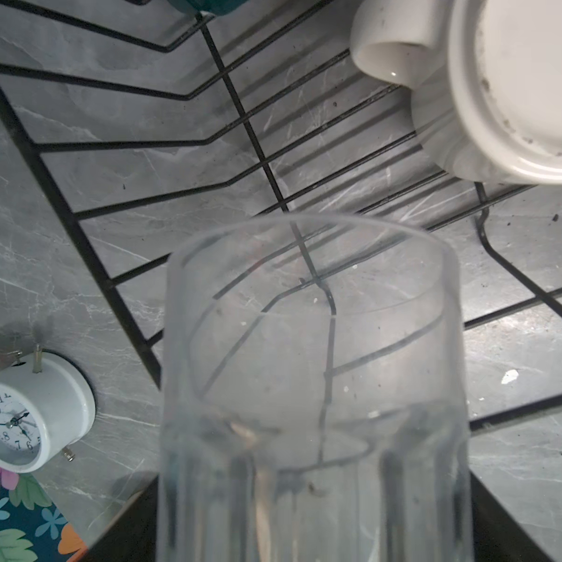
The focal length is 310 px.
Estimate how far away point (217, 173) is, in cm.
21.9
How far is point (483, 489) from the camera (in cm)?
7.3
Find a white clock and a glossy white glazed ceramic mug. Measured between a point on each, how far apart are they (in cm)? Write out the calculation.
White clock: pixel (28, 410), depth ~ 24.5 cm
Glossy white glazed ceramic mug: pixel (556, 90), depth ~ 9.1 cm
Gap in the image plane ~ 33.0 cm
Depth gap = 24.5 - 9.1 = 15.4 cm
Straight-line distance = sqrt(gap in the image plane**2 + depth gap**2) = sqrt(33.0**2 + 15.4**2) = 36.4 cm
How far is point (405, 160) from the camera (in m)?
0.199
